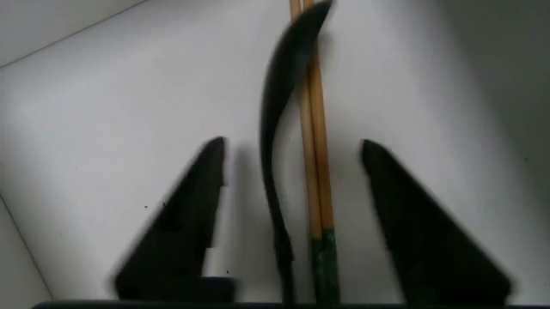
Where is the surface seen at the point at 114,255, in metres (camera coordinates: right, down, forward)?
(-0.092, 0.060, 0.162)

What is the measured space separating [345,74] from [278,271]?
126 millimetres

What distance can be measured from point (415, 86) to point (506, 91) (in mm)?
57

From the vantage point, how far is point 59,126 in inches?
6.48

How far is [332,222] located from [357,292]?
4.6 centimetres

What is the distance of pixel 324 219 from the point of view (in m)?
0.16

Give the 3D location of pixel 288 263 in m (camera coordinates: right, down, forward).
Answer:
(0.008, 0.064, 0.162)

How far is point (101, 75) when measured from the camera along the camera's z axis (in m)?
0.17

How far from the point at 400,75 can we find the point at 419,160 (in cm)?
5.4

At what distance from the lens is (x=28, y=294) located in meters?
0.15

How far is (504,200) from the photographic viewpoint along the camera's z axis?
0.17 m

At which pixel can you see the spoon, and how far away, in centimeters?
(267, 148), 15.0 centimeters

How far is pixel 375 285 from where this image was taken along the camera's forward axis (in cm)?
16.5

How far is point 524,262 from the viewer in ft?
0.56

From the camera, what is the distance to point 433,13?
17.8 cm
